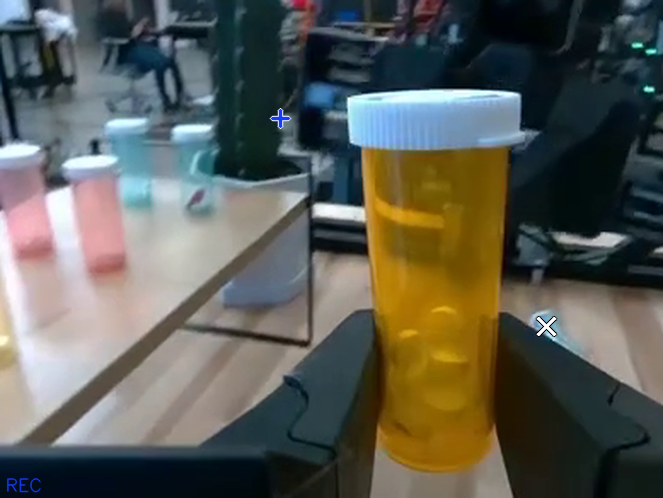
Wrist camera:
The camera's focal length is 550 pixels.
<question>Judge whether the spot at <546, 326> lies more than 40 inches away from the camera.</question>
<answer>No</answer>
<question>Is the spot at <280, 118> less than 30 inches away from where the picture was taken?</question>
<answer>Yes</answer>
